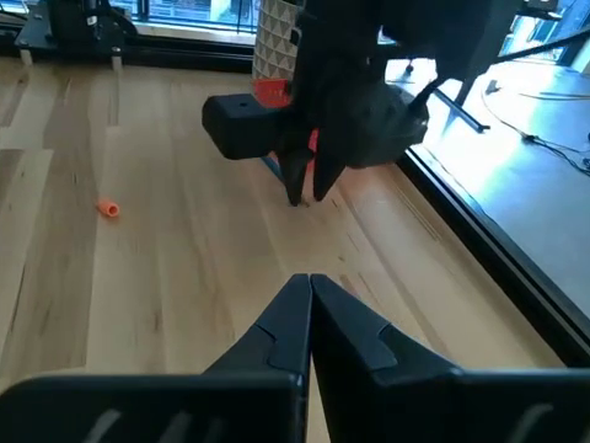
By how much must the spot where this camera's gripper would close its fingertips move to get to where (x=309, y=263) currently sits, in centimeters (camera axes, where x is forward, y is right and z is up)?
(21.0, 0.6, -1.5)

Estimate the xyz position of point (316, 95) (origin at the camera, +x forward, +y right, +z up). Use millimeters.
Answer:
(303, 16, 95)

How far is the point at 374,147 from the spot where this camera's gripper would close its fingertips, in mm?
204

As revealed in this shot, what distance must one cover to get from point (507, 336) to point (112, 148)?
1.248 feet

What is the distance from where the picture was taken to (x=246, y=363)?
0.198ft

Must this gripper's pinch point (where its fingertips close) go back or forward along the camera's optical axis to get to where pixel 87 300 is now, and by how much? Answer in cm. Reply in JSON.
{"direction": "forward", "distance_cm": 14.0}

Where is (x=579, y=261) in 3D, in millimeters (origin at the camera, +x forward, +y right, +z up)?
(1907, 1320, -186)

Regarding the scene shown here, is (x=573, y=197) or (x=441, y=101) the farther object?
(x=441, y=101)

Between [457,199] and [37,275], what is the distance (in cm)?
37.0

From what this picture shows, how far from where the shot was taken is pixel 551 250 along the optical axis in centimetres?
193.2

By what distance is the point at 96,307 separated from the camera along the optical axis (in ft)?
0.813

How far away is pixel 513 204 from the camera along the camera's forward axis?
2.185 metres

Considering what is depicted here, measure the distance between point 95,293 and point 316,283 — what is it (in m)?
0.210

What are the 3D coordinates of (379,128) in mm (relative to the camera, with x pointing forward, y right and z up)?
(292, 60, 67)

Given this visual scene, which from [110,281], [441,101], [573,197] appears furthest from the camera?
[441,101]

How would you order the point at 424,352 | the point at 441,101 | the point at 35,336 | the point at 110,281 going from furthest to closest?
the point at 441,101 → the point at 110,281 → the point at 35,336 → the point at 424,352

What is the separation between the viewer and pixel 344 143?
0.297 m

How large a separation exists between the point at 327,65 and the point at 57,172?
0.809 ft

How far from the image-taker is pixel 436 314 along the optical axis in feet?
1.006

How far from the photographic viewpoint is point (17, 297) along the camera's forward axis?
24.1cm

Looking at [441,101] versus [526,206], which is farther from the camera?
[441,101]

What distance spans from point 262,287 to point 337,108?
14.1 centimetres

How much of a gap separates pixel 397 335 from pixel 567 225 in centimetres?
248.1

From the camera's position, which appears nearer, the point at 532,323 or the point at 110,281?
the point at 110,281

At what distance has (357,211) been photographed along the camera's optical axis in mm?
388

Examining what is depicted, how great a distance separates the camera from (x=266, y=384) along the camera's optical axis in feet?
0.116

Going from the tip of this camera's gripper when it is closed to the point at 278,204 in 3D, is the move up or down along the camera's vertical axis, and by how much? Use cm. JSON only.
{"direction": "up", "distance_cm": 3.4}
